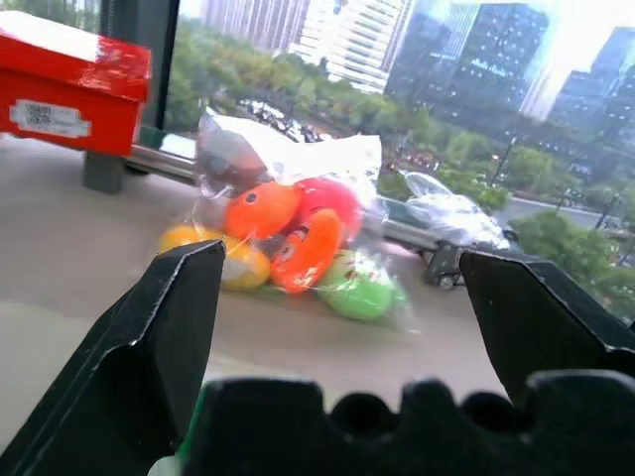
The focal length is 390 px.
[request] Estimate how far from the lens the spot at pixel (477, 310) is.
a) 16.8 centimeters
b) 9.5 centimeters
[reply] b
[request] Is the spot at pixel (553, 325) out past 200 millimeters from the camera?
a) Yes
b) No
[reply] b
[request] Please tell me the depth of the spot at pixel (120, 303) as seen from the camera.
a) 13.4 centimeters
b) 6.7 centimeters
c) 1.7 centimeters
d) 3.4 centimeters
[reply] b
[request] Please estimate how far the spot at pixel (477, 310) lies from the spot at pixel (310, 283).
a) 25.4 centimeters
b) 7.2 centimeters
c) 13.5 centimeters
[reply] a
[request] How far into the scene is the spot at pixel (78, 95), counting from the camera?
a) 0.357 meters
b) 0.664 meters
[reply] a
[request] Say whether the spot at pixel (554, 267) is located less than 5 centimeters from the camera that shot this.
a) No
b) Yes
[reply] a
